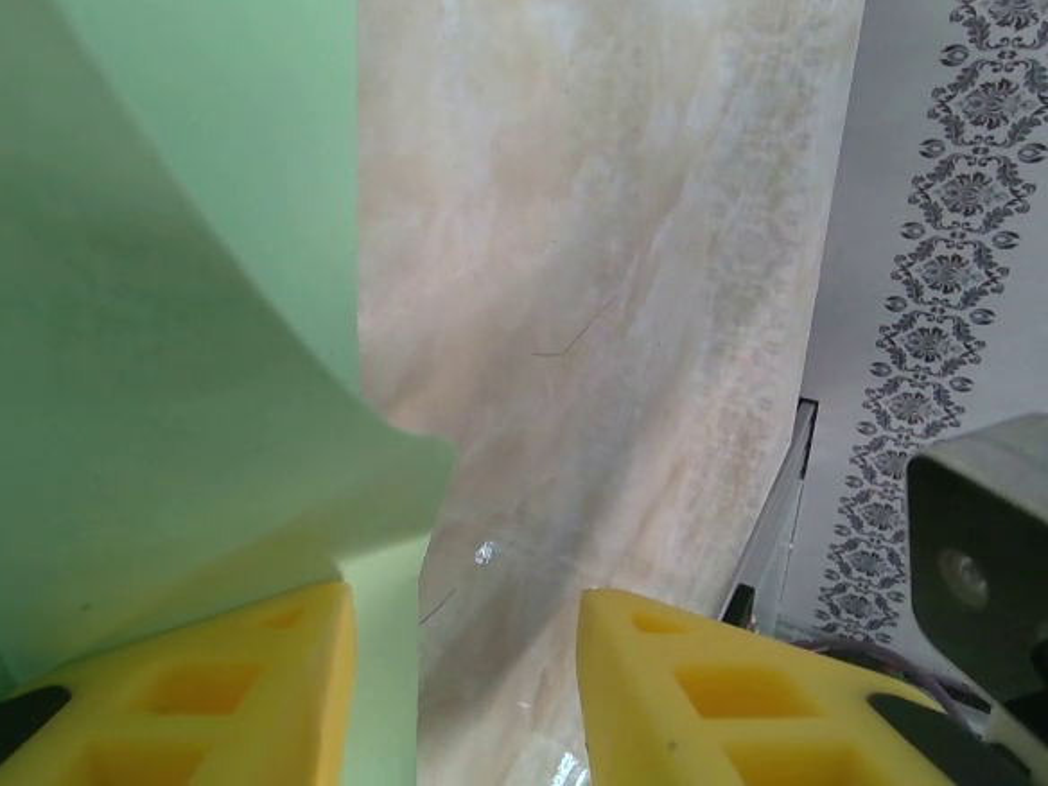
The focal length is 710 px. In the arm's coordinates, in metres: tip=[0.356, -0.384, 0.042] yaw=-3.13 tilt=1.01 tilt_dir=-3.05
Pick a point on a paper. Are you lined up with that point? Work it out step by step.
Paper: pixel (135, 284)
Where the gripper would land if it went straight down: (349, 565)
Gap right in the image: about -0.024 m
Gap up in the image: about 0.049 m
Image right, in the arm's axes = (cos(yaw), sin(yaw)) = (cos(-3.13), sin(-3.13)) = (-1.000, -0.012)
Image up, in the arm's axes = (-sin(yaw), cos(yaw)) = (0.012, -1.000)
Move = gap right * image right + gap up * image up = -0.024 * (-1.000, -0.012) + 0.049 * (0.012, -1.000) = (0.025, -0.049) m
Goal = tip + move = (0.356, -0.384) + (0.025, -0.049) = (0.381, -0.433) m
Length of the move = sqrt(0.025^2 + (-0.049)^2) = 0.055 m
Lined up (within 0.02 m)? 0.055 >= 0.02, so no
